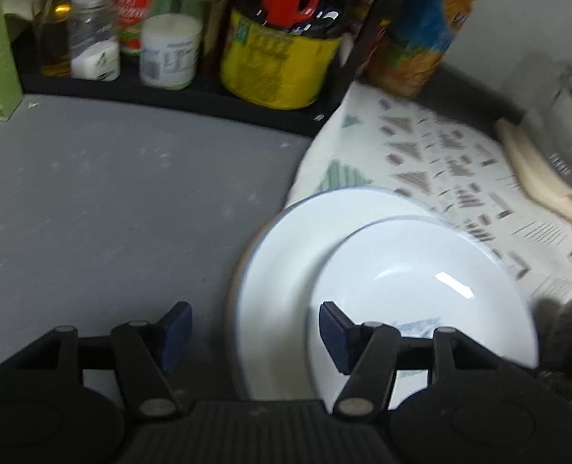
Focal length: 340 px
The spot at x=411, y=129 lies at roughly 0.387 metres from the camera.
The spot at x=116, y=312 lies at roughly 0.199 metres from the camera.
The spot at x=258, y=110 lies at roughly 0.295 metres from the camera.
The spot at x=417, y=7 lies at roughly 0.311 metres from the camera.
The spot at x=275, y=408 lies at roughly 0.060 metres from the camera.
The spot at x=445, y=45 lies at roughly 0.342 metres from the camera.
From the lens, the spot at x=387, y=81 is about 0.401 metres away.
